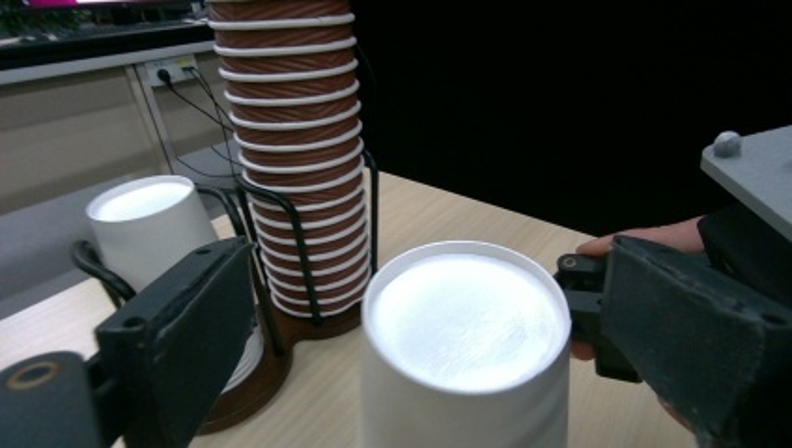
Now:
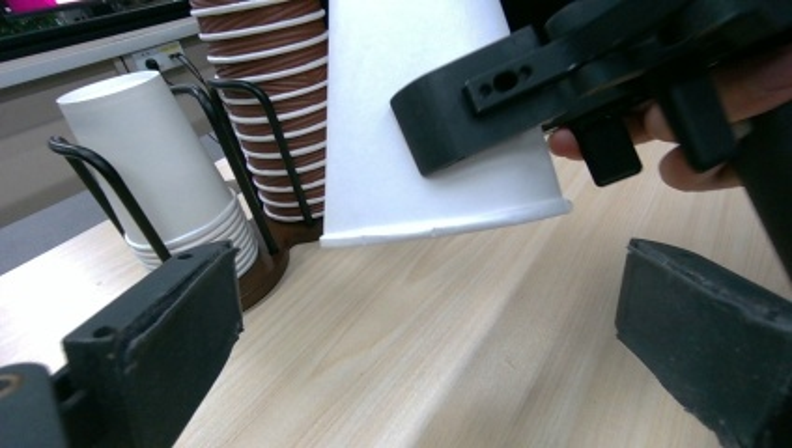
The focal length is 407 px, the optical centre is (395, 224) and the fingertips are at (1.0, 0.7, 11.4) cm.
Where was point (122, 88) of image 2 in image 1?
[156, 210]
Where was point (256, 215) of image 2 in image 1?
[263, 302]
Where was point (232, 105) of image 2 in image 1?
[258, 207]
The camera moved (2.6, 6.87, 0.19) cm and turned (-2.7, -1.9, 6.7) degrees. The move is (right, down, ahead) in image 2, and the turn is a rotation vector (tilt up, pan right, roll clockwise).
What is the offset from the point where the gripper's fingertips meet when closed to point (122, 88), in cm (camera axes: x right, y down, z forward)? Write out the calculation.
Same point in image 1: (156, 210)
Lens distortion: small
Without the rotation = (156, 210) rotated by (2.7, 1.9, -6.7) degrees = (172, 218)
Parallax in y = 218 - 88 = 130 px
Pixels from centre = 218 - 224 = -6 px
Depth = (focal length * move down - pixels from centre * move ahead) / parallax = (407 * 6.87 - (-6) * 0.19) / 130 = (2796.09 - (-1.14)) / 130 = 2797.23 / 130 = 21.5 cm
Right of the camera ≈ -14.6 cm
Down from the camera ≈ -7.3 cm
From the fingertips = (right, down, depth) - fingertips = (-14.6, -7.3, 21.5) - (1.0, 0.7, 11.4) = (-15.6, -8.0, 10.1) cm
Would the fingertips close on that exact spot? no
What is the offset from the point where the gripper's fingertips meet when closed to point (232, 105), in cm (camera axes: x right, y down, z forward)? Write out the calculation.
Same point in image 1: (258, 207)
Lens distortion: small
Without the rotation = (258, 207) rotated by (2.7, 1.9, -6.7) degrees = (270, 203)
Parallax in y = 203 - 105 = 98 px
Pixels from centre = 203 - 224 = -21 px
Depth = (focal length * move down - pixels from centre * move ahead) / parallax = (407 * 6.87 - (-21) * 0.19) / 98 = (2796.09 - (-3.99)) / 98 = 2800.08 / 98 = 28.6 cm
Right of the camera ≈ -11.6 cm
Down from the camera ≈ -8.5 cm
From the fingertips = (right, down, depth) - fingertips = (-11.6, -8.5, 28.6) - (1.0, 0.7, 11.4) = (-12.6, -9.2, 17.2) cm
Would the fingertips close on that exact spot? no
